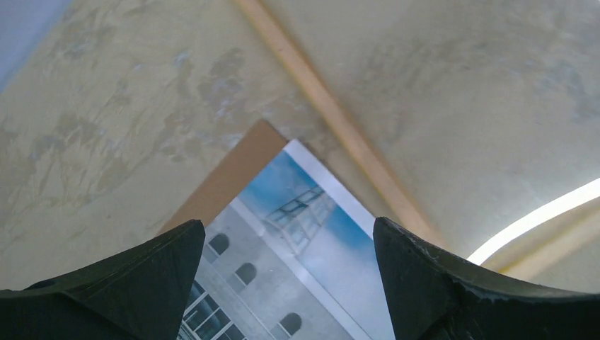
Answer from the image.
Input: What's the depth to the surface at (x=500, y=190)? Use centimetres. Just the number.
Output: 25.5
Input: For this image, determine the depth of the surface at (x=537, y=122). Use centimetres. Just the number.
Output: 25.3
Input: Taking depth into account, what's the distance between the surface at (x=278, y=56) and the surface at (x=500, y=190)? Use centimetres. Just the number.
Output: 22.9
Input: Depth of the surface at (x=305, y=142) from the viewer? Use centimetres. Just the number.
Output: 28.0
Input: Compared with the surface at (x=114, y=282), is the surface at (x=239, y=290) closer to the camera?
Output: no
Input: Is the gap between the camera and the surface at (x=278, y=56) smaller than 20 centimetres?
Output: no
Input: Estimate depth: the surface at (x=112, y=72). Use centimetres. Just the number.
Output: 31.1
